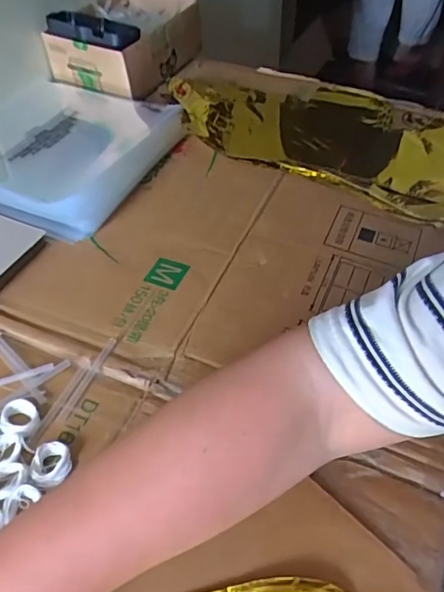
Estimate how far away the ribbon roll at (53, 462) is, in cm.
36.7
